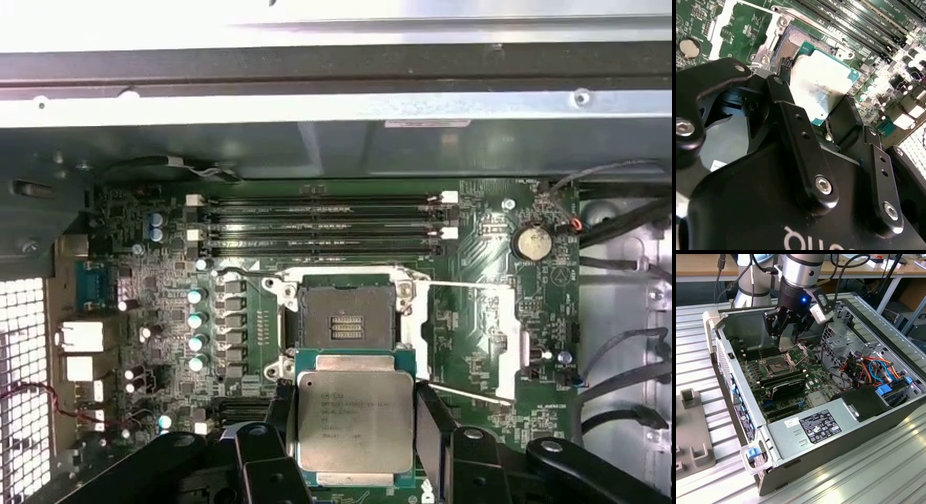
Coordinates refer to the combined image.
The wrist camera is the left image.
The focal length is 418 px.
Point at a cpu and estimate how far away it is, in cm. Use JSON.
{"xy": [354, 421], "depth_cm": 15.3}
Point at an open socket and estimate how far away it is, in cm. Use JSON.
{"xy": [347, 316], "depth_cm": 25.5}
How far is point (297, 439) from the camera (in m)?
0.155
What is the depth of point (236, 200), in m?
0.255
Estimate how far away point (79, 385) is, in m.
0.246
